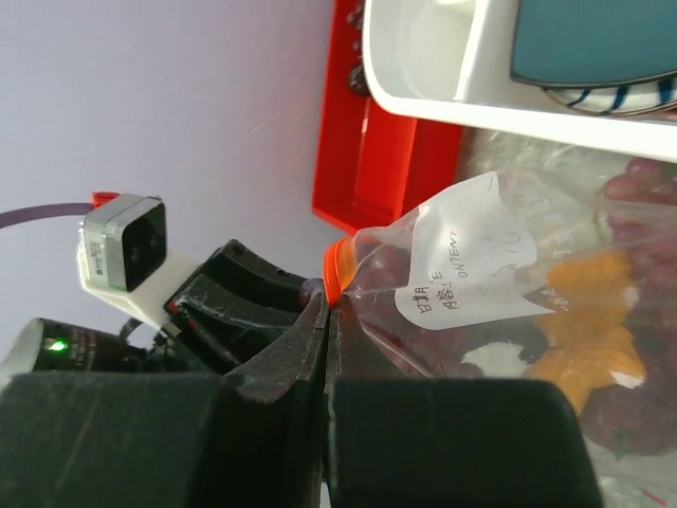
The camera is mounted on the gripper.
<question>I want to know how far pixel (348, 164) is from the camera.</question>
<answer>approx. 0.712 meters</answer>
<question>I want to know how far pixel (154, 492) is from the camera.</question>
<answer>approx. 0.028 meters</answer>
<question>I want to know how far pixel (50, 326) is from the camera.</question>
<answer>approx. 0.237 meters</answer>
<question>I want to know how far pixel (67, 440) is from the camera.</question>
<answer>approx. 0.031 meters</answer>
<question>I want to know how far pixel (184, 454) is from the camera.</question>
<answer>approx. 0.030 meters</answer>
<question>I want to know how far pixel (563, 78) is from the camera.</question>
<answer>approx. 0.264 meters</answer>
